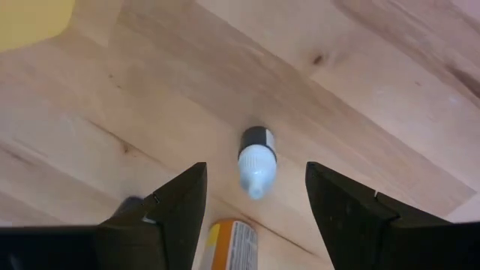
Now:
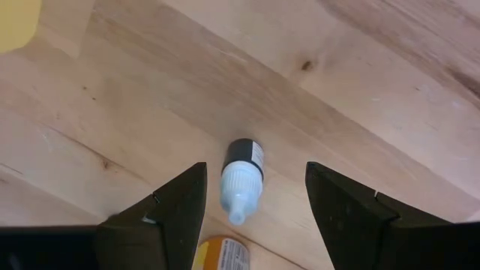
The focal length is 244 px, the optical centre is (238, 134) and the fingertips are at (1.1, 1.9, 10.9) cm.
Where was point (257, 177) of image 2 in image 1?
[271, 159]
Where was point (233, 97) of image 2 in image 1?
[249, 87]
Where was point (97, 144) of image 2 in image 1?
[118, 129]
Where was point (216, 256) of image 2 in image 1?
[227, 236]
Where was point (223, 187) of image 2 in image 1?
[241, 168]
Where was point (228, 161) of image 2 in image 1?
[245, 145]
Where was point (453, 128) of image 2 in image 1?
[451, 121]
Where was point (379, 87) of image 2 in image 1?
[383, 81]
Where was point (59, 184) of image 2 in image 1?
[80, 167]
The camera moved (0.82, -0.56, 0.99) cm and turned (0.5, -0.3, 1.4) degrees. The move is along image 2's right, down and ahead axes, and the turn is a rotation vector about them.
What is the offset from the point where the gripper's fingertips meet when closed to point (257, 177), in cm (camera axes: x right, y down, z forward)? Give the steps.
Same point in image 1: (271, 159)
Lens distortion: small
Without the rotation = (271, 159) rotated by (-0.5, 0.3, -1.4) degrees = (273, 160)
Shift in y = 160 - 177 = -17 px
Pixels from centre = 160 - 134 = 26 px
Depth = (focal length · move down - pixels from centre · move ahead) / shift = (244 · (-0.56) - 26 · 0.99) / (-17) = (-136.64 - 25.74) / (-17) = -162.38 / (-17) = 9.6 cm
Right of the camera = (x - centre x) · depth / focal length = (257 - 238) · 9.6 / 244 = 0.7 cm
Down from the camera = (y - centre y) · depth / focal length = (177 - 134) · 9.6 / 244 = 1.7 cm
Offset = (right, down, depth) - fingertips = (0.7, 1.7, 9.6) - (1.1, 1.9, 10.9) = (-0.4, -0.2, -1.3) cm
Between the fingers? yes
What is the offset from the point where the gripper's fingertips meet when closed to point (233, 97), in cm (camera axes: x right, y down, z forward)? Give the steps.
Same point in image 1: (249, 87)
Lens distortion: small
Without the rotation = (249, 87) rotated by (-0.5, 0.3, -1.4) degrees = (249, 89)
Shift in x = 249 - 233 = 16 px
Pixels from centre = 249 - 238 = 11 px
Depth = (focal length · move right - pixels from centre · move ahead) / shift = (244 · 0.82 - 11 · 0.99) / 16 = (200.08 - 10.89) / 16 = 189.19 / 16 = 11.8 cm
Right of the camera = (x - centre x) · depth / focal length = (233 - 238) · 11.8 / 244 = -0.2 cm
Down from the camera = (y - centre y) · depth / focal length = (97 - 134) · 11.8 / 244 = -1.8 cm
Offset = (right, down, depth) - fingertips = (-0.2, -1.8, 11.8) - (1.1, 1.9, 10.9) = (-1.3, -3.7, 0.9) cm
Between the fingers? no
